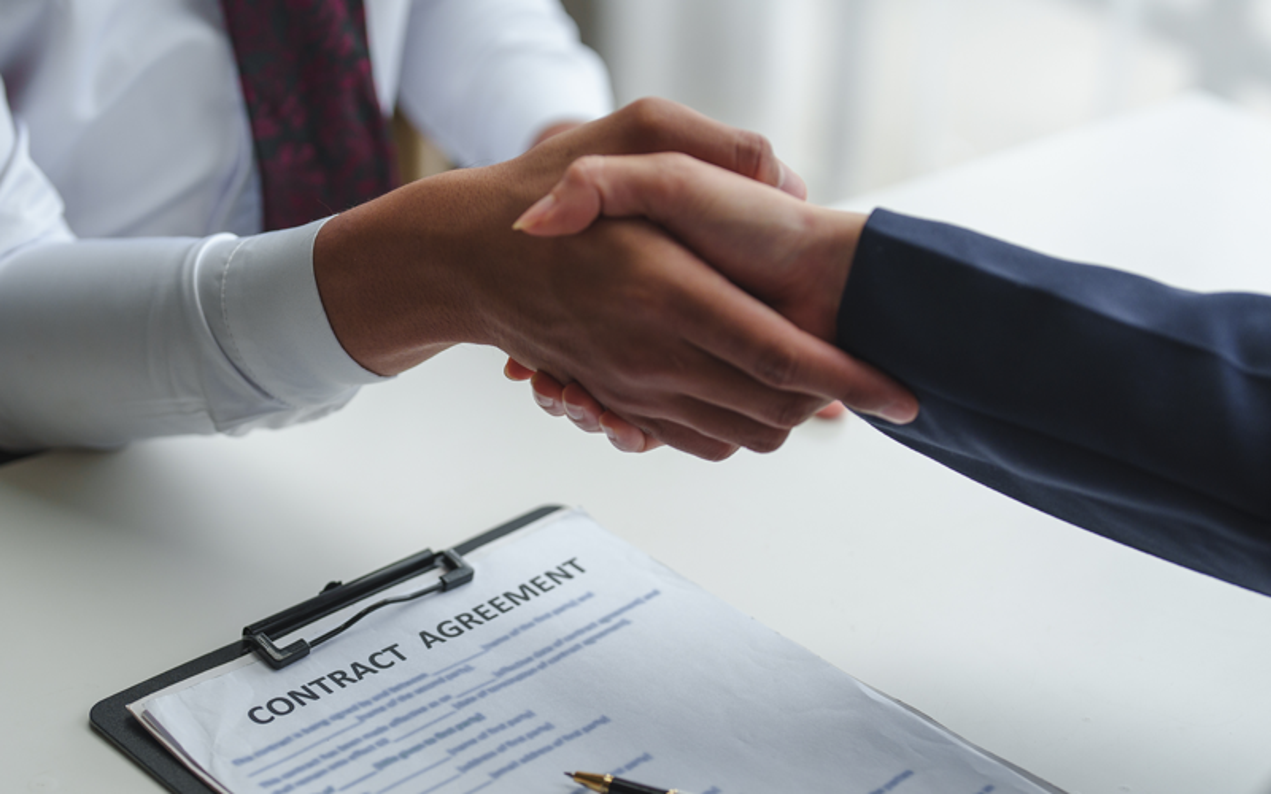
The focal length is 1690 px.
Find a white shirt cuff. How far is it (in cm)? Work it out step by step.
Location: (277, 318)
Opposite edges: (227, 238), (331, 404)
Size in pixels = sqrt((331 - 227)**2 + (404 - 238)**2) = 196 px
True size ~ 7.9 cm
Depth = focal length * true size / size in pixels = 1690 * 7.9 / 196 = 68.1 cm
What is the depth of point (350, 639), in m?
0.61
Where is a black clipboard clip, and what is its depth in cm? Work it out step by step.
Location: (350, 597)
Opposite edges: (250, 647), (463, 558)
Size in pixels = sqrt((463 - 250)**2 + (647 - 558)**2) = 231 px
True size ~ 8.5 cm
Depth = focal length * true size / size in pixels = 1690 * 8.5 / 231 = 62.2 cm
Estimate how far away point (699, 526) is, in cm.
69.4
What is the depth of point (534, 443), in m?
0.75
